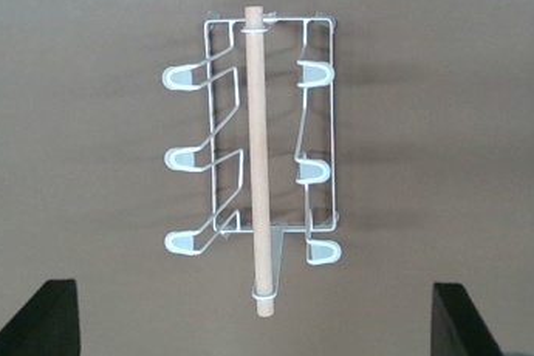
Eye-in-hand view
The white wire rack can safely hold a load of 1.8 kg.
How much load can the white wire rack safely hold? The white wire rack can safely hold 1.8 kg.
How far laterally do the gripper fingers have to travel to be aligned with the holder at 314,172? 1.1 in to the right
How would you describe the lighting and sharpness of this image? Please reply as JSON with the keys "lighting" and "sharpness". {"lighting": "dim and soft", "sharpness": "slightly soft"}
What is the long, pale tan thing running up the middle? A wooden rod
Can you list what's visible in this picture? A white wire rack, a wooden rod, two dark gripper fingers
